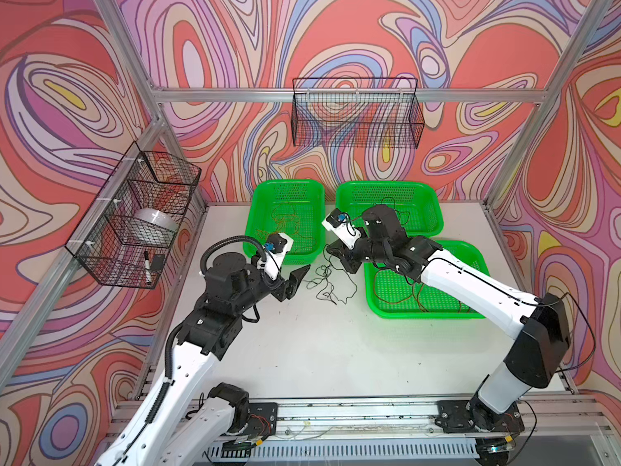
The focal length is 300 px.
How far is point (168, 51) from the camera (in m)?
0.843
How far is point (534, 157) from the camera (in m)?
1.036
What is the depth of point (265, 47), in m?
0.853
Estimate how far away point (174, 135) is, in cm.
101.9
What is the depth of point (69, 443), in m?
0.623
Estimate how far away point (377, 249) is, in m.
0.645
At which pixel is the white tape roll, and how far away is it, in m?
(149, 223), 0.707 m
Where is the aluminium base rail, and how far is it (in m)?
(384, 429), 0.735 m
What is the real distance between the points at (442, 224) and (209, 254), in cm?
82.3
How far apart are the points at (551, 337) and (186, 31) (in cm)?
107.2
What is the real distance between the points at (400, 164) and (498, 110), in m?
0.360
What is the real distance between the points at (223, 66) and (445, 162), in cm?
82.7
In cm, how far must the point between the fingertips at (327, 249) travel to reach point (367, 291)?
19.8
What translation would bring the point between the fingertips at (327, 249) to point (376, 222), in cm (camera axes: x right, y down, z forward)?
10.1, -6.3, -17.5
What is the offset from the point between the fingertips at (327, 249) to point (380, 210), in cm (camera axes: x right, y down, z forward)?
11.0, -8.9, -16.7
